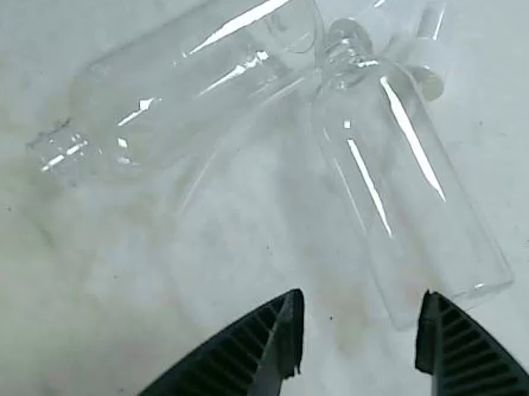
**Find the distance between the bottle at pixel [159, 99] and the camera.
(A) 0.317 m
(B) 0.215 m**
(B) 0.215 m

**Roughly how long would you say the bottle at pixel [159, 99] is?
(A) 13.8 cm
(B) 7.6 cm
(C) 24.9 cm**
(A) 13.8 cm

